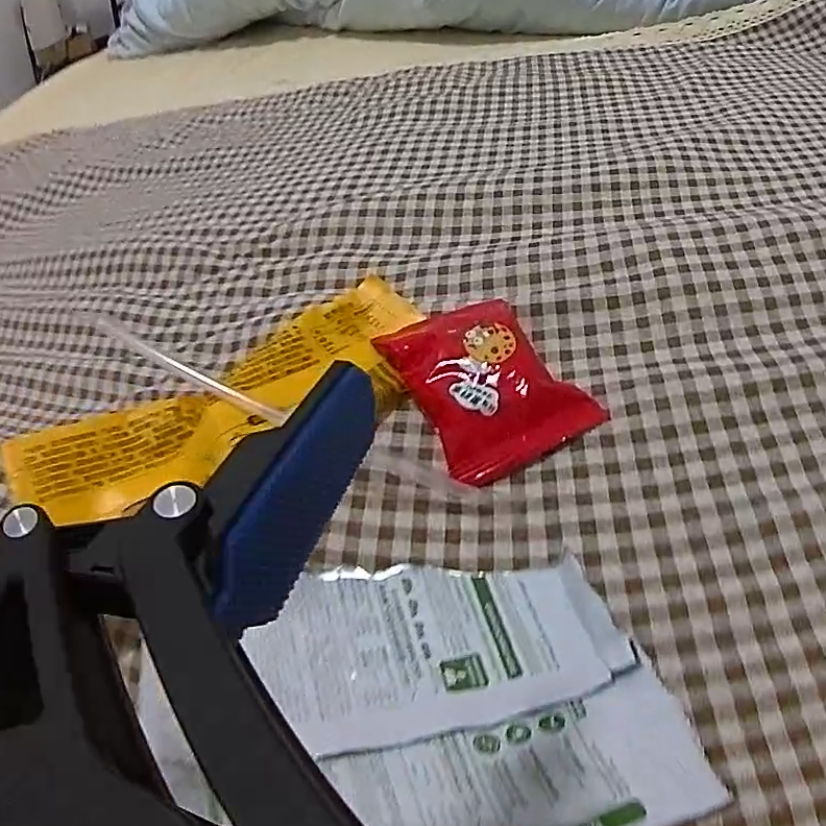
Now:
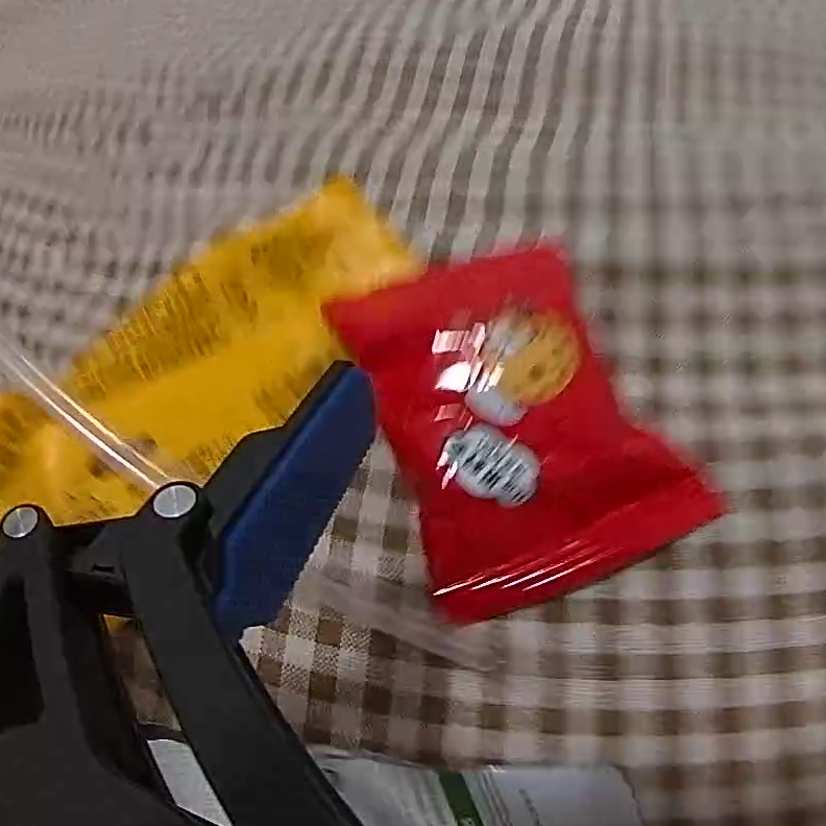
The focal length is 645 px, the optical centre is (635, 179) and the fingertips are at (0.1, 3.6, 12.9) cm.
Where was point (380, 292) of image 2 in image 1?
[406, 331]
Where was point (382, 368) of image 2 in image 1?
[412, 366]
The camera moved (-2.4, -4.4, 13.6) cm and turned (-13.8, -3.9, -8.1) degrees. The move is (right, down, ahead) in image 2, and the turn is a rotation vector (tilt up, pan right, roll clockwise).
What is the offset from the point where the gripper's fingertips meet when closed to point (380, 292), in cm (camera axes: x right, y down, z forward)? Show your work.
In image 1: (406, 331)
Lens distortion: significant, but it mostly cancels in the depth
Corrected for the turn = (406, 331) rotated by (13.8, 3.9, 8.1) degrees = (451, 143)
Parallax in y = 143 - 292 = -149 px
Pixels from centre = 143 - 179 = -36 px
Depth = (focal length * move down - pixels from centre * move ahead) / parallax = (645 * (-4.4) - (-36) * 13.6) / (-149) = (-2838 - (-489.6)) / (-149) = -2348.4 / (-149) = 15.8 cm
Right of the camera ~ -6.7 cm
Down from the camera ~ 3.0 cm
From the fingertips = (right, down, depth) - fingertips = (-6.7, 3.0, 15.8) - (0.1, 3.6, 12.9) = (-6.8, -0.6, 2.9) cm
Is that point where the fingertips would close? no
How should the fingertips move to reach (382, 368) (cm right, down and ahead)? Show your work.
In image 1: (412, 366)
Lens distortion: significant, but it mostly cancels in the depth
Corrected for the turn = (412, 366) rotated by (13.8, 3.9, 8.1) degrees = (455, 176)
Parallax in y = 176 - 368 = -192 px
Pixels from centre = 176 - 179 = -3 px
Depth = (focal length * move down - pixels from centre * move ahead) / parallax = (645 * (-4.4) - (-3) * 13.6) / (-192) = (-2838 - (-40.8)) / (-192) = -2797.2 / (-192) = 14.6 cm
Right of the camera ~ -6.3 cm
Down from the camera ~ 4.7 cm
From the fingertips = (right, down, depth) - fingertips = (-6.3, 4.7, 14.6) - (0.1, 3.6, 12.9) = (-6.4, 1.1, 1.7) cm
Is that point where the fingertips would close? no
